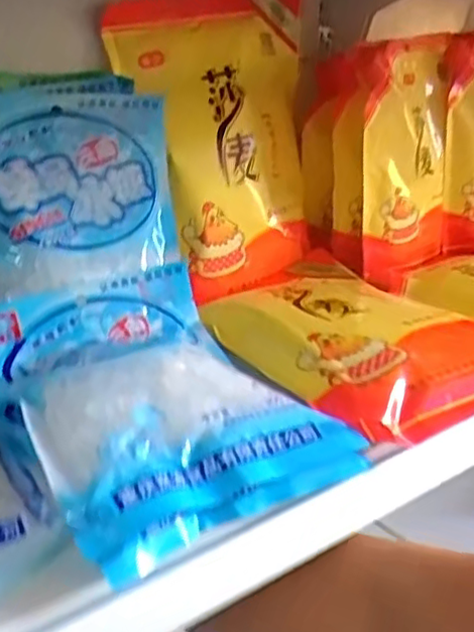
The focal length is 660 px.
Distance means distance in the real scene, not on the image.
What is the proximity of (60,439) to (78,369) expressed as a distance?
61 millimetres

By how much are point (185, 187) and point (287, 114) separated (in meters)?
0.140

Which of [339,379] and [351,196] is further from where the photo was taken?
[351,196]

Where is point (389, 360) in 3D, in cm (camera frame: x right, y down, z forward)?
(9.1, 2.7, 39.9)

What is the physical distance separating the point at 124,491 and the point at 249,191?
364 mm

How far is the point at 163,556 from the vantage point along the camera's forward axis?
286 mm

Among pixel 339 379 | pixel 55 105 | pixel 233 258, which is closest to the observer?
pixel 339 379

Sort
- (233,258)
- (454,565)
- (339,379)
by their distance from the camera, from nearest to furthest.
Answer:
(454,565) < (339,379) < (233,258)

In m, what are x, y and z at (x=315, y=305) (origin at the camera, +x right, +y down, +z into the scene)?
(0.057, -0.007, 0.486)

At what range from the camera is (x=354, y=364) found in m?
0.401

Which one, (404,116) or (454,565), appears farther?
(404,116)

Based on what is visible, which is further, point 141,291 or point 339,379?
point 141,291

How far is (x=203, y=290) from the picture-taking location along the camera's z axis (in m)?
0.580

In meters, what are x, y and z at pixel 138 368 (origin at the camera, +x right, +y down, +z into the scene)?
(-0.055, 0.029, 0.367)

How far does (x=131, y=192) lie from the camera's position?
49.1cm

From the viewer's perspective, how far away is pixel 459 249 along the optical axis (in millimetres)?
683

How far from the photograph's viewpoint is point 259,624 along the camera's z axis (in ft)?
1.110

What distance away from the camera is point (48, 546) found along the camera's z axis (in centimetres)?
28.4

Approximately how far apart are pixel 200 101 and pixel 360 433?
34.5cm

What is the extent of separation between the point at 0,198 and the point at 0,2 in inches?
12.22

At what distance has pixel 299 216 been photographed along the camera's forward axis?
2.059 ft

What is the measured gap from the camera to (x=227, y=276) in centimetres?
59.2

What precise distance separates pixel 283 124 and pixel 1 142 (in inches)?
10.94
